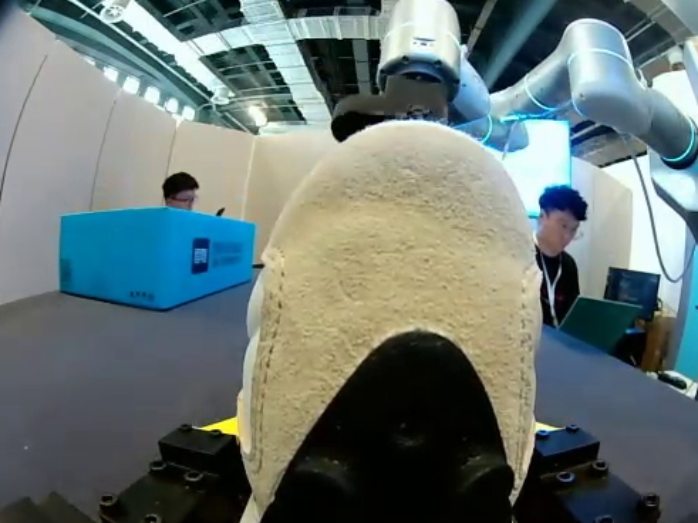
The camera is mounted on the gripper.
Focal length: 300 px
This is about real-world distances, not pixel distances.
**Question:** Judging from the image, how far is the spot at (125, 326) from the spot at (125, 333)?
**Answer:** 29 mm

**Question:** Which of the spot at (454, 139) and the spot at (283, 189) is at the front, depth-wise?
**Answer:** the spot at (454, 139)

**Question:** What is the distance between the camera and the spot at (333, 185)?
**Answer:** 67 mm

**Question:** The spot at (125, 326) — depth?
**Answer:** 274 mm

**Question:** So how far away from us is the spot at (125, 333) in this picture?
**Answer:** 253 mm

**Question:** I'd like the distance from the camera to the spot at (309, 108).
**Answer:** 5110 mm

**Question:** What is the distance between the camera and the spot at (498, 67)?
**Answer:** 3273 mm

